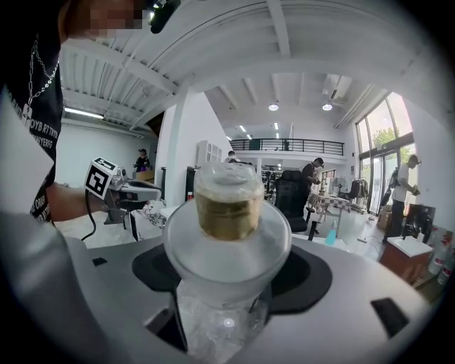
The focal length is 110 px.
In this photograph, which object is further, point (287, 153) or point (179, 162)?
point (287, 153)

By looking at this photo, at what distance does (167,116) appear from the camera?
6.824ft

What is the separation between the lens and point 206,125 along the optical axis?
3.23m

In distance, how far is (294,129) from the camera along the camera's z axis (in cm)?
586.0

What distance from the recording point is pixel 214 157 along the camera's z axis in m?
3.37

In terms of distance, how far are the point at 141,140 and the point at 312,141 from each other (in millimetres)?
8999

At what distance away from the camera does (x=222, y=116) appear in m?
7.20

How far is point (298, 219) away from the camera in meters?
1.33

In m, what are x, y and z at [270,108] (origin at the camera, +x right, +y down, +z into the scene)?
(2.315, -3.992, 5.054)

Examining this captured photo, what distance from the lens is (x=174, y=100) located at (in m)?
1.75

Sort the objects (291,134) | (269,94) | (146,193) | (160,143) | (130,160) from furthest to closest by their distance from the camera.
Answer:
1. (291,134)
2. (269,94)
3. (130,160)
4. (160,143)
5. (146,193)

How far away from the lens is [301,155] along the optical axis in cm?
550.4

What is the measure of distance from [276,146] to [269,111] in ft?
8.11

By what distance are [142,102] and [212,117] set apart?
2.20 meters

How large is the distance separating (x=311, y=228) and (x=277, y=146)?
22.320 feet

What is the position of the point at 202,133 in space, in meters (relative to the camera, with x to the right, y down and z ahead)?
(-0.785, -1.460, 3.102)

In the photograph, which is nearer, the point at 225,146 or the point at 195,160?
the point at 195,160
